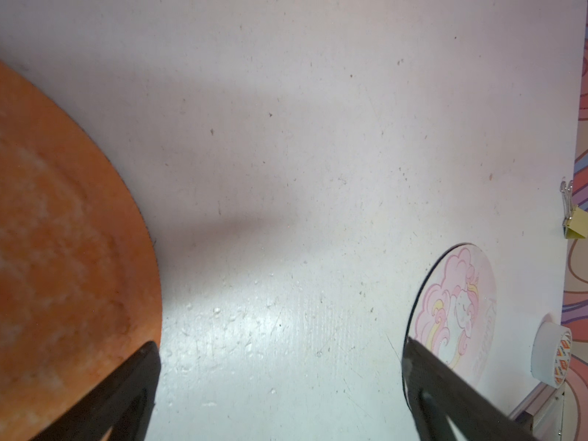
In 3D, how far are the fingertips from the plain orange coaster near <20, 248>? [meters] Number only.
0.102

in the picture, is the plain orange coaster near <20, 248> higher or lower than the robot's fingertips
higher

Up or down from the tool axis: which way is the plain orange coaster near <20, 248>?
up

